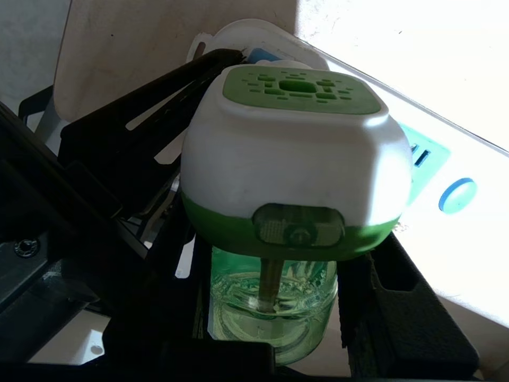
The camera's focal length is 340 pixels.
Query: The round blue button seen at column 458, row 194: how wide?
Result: about 2.1 centimetres
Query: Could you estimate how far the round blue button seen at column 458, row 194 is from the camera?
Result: about 16.9 centimetres
